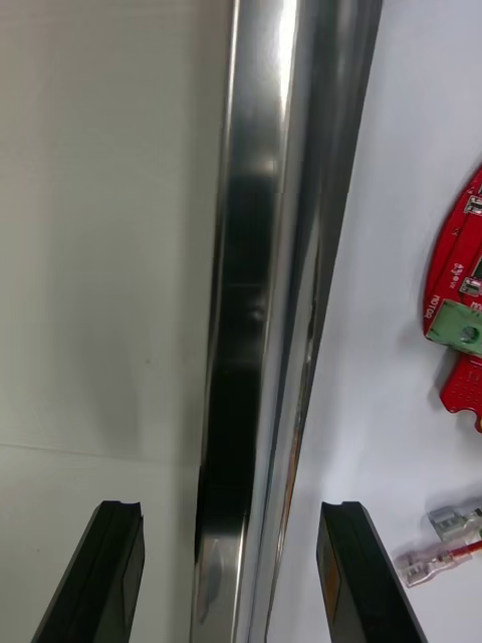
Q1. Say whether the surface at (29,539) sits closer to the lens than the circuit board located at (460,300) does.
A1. No.

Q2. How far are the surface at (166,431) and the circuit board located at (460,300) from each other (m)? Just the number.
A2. 0.086

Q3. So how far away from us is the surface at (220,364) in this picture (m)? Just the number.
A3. 0.074

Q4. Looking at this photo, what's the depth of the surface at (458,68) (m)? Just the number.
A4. 0.085

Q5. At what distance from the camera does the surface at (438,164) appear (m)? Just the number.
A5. 0.090

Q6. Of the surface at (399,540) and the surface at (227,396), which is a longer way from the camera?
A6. surface at (399,540)

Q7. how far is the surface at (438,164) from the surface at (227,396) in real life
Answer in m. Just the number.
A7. 0.071

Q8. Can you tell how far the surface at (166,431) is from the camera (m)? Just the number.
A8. 0.116

